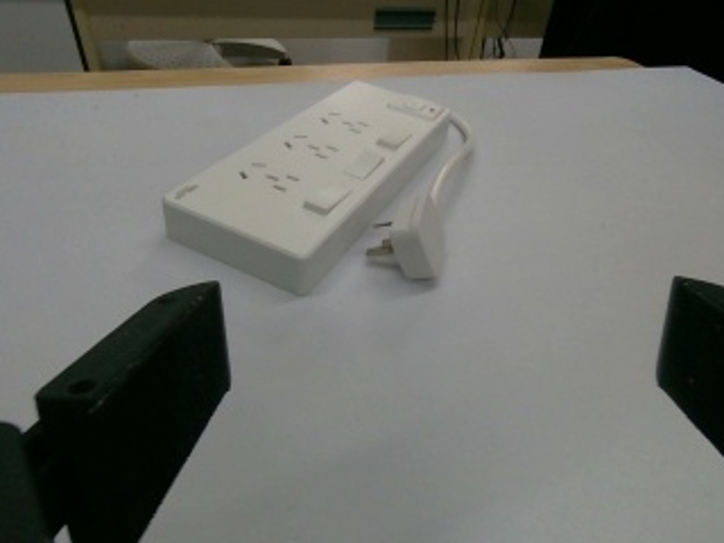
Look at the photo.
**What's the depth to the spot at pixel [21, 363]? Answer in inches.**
8.0 inches.

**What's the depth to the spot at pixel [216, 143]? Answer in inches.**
13.7 inches.

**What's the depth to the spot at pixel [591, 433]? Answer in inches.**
7.8 inches.

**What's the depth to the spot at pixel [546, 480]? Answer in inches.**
7.2 inches.

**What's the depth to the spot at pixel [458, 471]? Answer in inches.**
7.2 inches.

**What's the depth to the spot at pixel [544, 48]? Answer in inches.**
61.5 inches.

